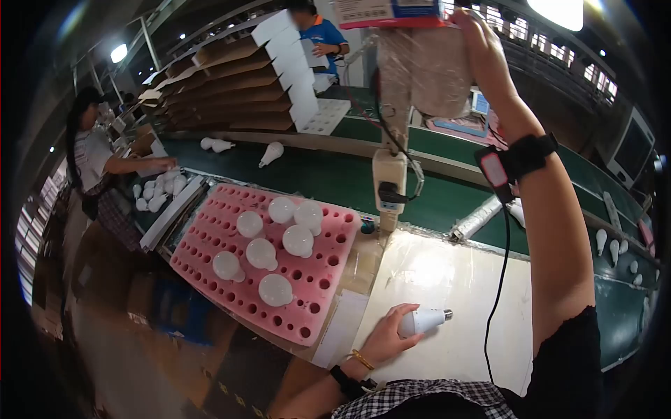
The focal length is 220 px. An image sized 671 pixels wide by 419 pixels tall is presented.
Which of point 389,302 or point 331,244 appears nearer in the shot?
point 389,302

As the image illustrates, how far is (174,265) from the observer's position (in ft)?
1.652

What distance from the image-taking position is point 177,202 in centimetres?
71.2

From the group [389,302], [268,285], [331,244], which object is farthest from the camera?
[331,244]

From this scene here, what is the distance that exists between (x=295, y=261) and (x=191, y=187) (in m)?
0.629

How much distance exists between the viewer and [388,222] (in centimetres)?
51.5

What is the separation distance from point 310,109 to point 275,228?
585 mm

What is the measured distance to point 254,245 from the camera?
43.3 cm

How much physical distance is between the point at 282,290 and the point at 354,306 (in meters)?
0.171

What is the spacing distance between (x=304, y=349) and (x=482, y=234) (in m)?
0.568

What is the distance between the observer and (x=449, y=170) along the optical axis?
629 millimetres

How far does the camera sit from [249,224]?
48.3 centimetres

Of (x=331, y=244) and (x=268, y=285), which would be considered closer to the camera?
(x=268, y=285)

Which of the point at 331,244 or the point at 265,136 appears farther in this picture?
the point at 265,136

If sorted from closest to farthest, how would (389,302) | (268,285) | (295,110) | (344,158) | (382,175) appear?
(382,175), (268,285), (389,302), (295,110), (344,158)

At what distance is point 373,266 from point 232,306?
36.9cm

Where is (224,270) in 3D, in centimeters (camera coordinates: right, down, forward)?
(-26.4, 13.5, 41.4)

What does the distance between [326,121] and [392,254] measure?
2.093ft

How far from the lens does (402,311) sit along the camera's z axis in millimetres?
368

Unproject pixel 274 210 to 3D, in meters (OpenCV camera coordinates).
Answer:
(-0.166, 0.000, 0.498)

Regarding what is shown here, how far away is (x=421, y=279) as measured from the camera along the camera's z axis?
475mm

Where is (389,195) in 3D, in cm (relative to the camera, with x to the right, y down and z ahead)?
(7.7, -2.4, 35.1)

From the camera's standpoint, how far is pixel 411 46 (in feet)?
0.600
